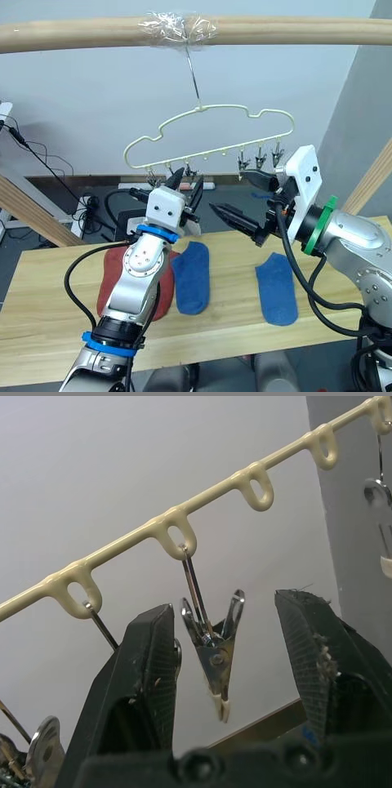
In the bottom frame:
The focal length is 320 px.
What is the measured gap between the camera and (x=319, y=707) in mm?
71

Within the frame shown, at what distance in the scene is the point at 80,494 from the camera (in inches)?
21.52

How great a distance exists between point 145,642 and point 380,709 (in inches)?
2.07

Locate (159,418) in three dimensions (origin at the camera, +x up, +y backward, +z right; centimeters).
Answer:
(29.8, -54.7, -6.2)

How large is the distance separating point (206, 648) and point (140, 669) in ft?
0.24

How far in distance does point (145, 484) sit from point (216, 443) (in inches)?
5.94

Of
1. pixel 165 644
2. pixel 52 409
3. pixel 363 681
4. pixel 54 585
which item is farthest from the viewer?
pixel 52 409

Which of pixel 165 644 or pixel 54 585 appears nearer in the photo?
pixel 165 644

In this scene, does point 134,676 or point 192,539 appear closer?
point 134,676

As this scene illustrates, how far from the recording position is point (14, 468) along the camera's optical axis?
0.51 meters

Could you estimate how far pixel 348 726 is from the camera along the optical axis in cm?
6.6

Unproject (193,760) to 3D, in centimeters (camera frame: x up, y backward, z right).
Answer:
(-2.9, -5.5, 0.0)

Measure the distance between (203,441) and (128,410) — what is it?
13.6cm

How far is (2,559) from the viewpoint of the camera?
1.776 feet

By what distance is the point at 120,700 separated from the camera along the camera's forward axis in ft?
0.22

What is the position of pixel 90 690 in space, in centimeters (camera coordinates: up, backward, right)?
(-2.2, -7.2, -2.3)

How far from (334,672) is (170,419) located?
23.00 inches

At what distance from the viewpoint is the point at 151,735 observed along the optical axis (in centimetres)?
6.9

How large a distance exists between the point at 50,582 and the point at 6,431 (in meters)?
0.50

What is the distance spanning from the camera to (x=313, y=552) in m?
0.70

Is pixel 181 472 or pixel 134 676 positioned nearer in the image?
pixel 134 676

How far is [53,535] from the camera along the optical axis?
554 mm

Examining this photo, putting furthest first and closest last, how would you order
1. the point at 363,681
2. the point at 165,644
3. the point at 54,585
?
the point at 54,585
the point at 165,644
the point at 363,681
